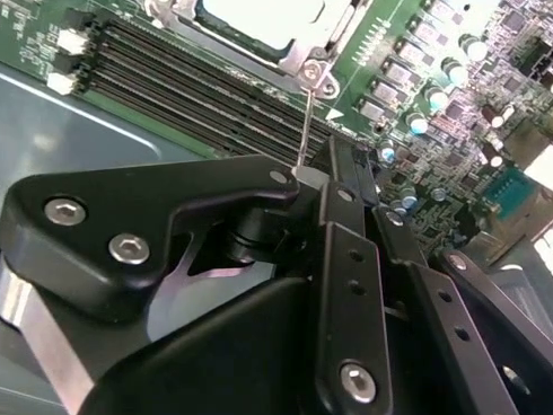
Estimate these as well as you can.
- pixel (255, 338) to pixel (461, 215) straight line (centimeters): 19.7
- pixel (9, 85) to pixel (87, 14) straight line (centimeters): 5.6
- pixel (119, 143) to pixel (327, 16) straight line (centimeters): 11.3
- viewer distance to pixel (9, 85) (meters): 0.207
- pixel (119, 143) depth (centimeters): 21.5
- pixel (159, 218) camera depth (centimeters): 8.2
